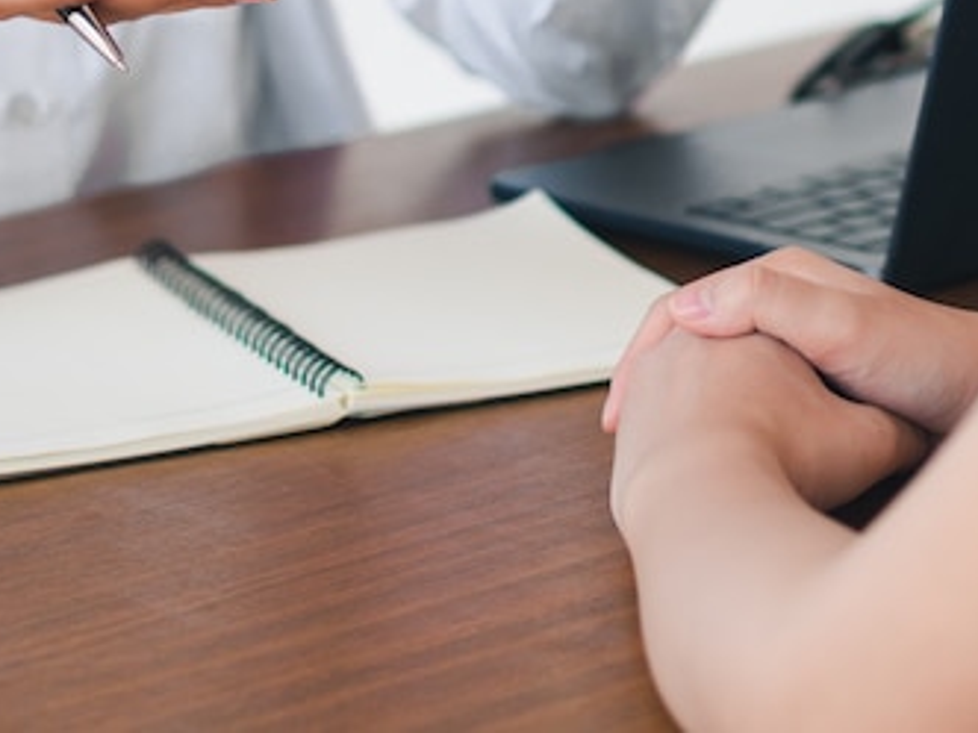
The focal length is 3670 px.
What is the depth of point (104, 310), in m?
1.25
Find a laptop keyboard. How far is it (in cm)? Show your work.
Position in the image: (823, 207)
Opposite edges: (696, 213), (896, 198)
Apparent span = √((896 − 696)² + (213 − 198)²) = 201 px
Physical span ≈ 7.2 cm
Distance = focal length × physical span ÷ apparent span = 3670 × 7.2 ÷ 201 = 131.5 cm
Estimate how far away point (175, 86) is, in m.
1.66
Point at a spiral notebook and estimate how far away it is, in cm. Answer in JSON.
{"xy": [187, 354], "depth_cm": 119.5}
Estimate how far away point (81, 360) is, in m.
1.20
